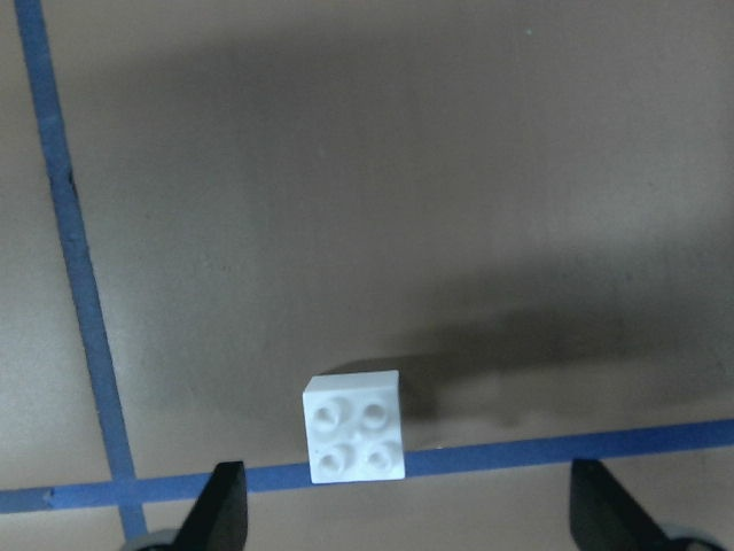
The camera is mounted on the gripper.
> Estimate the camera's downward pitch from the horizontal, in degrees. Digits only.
82
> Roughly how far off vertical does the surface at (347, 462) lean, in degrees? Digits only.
85
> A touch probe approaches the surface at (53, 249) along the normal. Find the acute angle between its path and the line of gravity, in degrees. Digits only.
0
